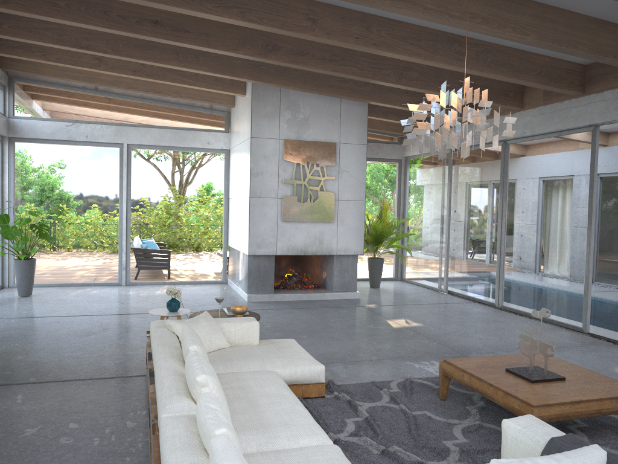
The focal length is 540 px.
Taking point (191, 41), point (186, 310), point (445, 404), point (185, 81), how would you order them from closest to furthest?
point (445, 404) < point (186, 310) < point (191, 41) < point (185, 81)

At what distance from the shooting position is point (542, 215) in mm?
7904

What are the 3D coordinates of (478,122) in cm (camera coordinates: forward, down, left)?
(357, -73, -113)

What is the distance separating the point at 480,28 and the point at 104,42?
16.5 feet

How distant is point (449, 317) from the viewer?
7.92 metres

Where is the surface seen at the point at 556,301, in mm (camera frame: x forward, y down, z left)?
(7628, 994, -3523)

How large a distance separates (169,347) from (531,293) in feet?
20.0

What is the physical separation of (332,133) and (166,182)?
3478mm

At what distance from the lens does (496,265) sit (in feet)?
29.2

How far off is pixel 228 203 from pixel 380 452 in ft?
25.8

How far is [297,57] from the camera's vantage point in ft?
22.9

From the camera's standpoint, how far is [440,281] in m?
10.4

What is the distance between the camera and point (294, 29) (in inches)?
227

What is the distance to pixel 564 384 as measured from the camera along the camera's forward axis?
384 cm

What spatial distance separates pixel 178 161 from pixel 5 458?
7712 mm

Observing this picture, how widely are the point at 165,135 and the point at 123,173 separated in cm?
106

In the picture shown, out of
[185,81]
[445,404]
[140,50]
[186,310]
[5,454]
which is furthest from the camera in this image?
[185,81]

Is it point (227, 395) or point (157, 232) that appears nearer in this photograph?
point (227, 395)

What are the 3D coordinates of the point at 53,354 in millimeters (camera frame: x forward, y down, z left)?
(5493, 1254, 2623)

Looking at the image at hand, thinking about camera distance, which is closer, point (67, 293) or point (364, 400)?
point (364, 400)

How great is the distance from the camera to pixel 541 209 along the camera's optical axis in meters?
7.93

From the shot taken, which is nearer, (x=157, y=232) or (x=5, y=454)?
(x=5, y=454)

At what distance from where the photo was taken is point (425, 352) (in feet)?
19.5
